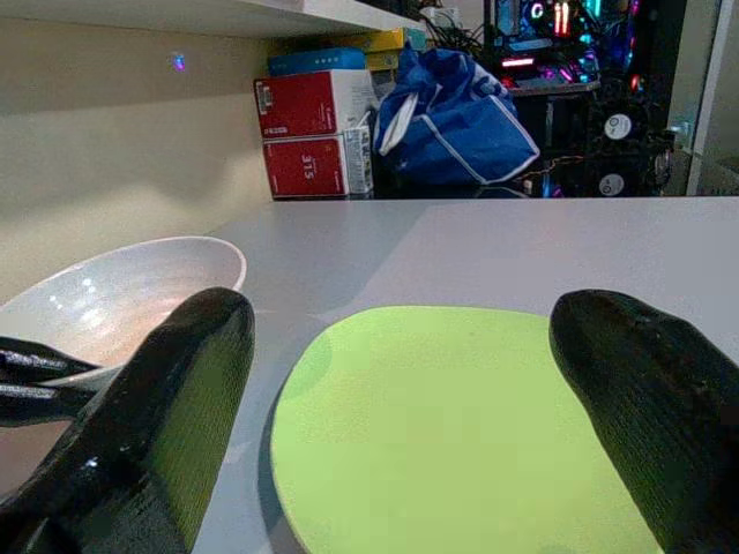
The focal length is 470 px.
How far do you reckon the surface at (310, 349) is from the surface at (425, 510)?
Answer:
136 millimeters
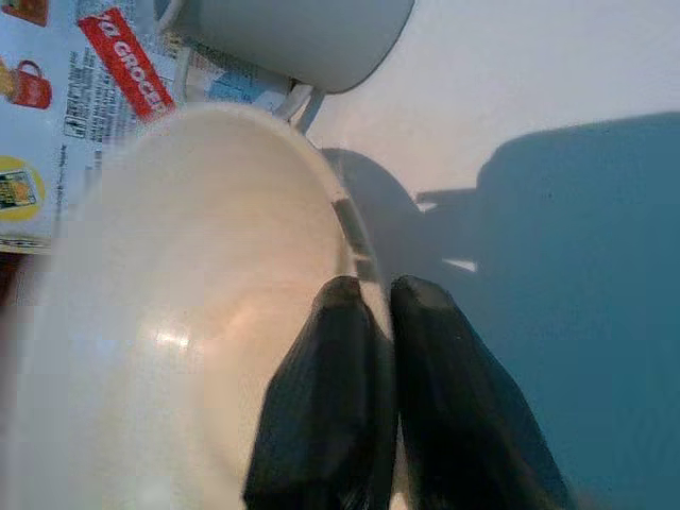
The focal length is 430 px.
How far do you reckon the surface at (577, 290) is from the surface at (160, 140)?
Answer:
144 millimeters
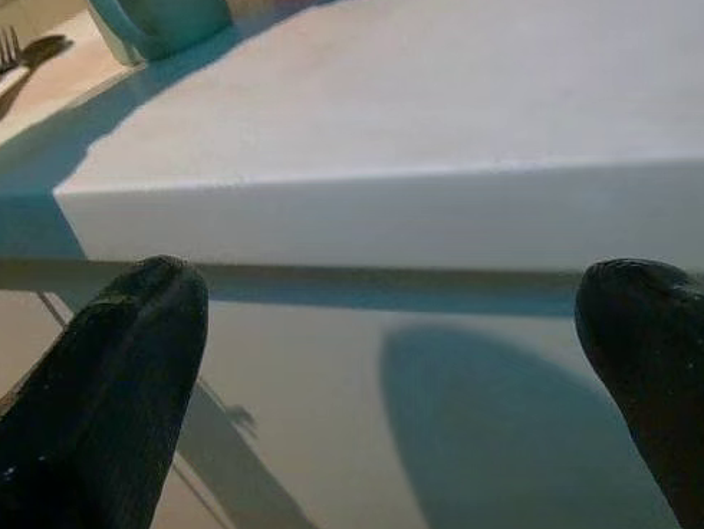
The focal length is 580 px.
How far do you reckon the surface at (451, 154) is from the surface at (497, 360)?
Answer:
79 millimeters
